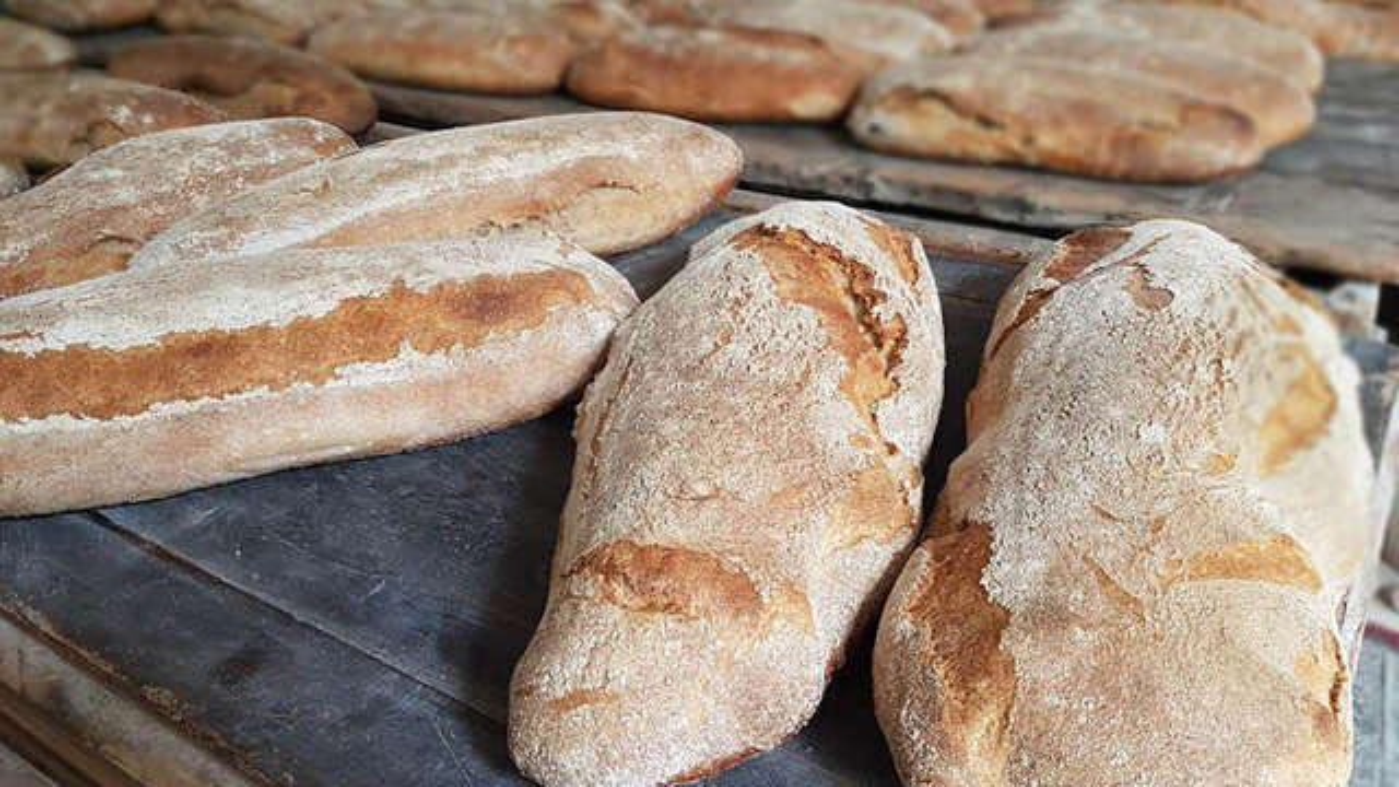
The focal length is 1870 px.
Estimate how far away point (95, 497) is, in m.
0.890
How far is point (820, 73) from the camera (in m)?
1.368
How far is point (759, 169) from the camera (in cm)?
132.6
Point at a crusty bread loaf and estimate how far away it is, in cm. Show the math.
Position in the image: (479, 186)
Edge pixels: (134, 261), (737, 160)
Apparent size = sqrt((737 - 134)^2 + (261 - 160)^2) = 611 px
Actual size: about 34.0 cm
Depth = focal length * actual size / apparent size = 1870 * 34.0 / 611 = 104.1 cm
